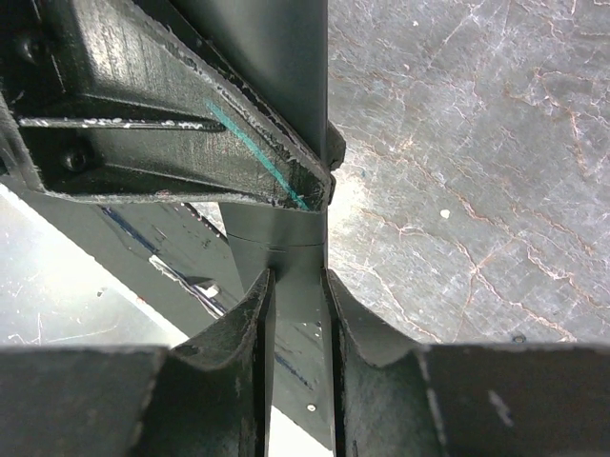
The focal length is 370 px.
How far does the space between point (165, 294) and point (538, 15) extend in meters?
0.37

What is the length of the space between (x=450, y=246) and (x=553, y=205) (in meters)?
0.08

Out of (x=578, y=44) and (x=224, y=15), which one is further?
(x=578, y=44)

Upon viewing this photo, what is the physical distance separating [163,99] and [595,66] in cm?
27.1

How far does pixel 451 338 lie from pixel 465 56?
232 millimetres

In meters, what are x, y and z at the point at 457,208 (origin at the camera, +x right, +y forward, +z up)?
(0.118, 0.285, 0.015)

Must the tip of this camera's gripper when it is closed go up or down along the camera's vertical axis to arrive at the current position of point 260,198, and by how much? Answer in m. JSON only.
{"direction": "up", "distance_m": 0.027}

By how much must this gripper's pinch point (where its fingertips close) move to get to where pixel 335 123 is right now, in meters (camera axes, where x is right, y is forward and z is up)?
(0.026, 0.125, 0.096)

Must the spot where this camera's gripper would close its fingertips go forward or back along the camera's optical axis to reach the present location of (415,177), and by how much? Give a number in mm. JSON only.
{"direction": "forward", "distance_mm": 132}

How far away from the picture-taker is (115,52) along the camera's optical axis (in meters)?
0.09

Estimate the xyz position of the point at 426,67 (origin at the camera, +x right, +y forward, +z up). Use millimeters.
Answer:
(83, 250, 109)

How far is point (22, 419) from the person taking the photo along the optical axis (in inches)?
1.21

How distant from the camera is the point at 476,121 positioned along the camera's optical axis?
0.847 ft

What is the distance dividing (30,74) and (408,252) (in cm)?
27.2

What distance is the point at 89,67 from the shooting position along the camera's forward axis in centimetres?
9.1

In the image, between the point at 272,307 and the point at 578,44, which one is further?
the point at 578,44

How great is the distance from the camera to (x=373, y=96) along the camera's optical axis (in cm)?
26.3

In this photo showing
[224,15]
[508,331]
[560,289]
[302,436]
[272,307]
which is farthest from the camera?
[302,436]

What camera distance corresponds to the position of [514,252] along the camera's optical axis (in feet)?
0.96

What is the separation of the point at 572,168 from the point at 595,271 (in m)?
0.09

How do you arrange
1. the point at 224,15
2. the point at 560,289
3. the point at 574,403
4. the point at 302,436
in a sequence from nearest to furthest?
the point at 574,403, the point at 224,15, the point at 560,289, the point at 302,436

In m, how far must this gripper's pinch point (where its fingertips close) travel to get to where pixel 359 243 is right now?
0.17

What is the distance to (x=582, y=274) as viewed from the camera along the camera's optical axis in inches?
11.41

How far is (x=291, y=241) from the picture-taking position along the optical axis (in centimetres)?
13.5

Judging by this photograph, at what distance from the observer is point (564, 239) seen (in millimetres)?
281

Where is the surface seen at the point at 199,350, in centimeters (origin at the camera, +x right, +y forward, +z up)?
(-2.0, 7.1, -2.3)

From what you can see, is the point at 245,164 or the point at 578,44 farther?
the point at 578,44
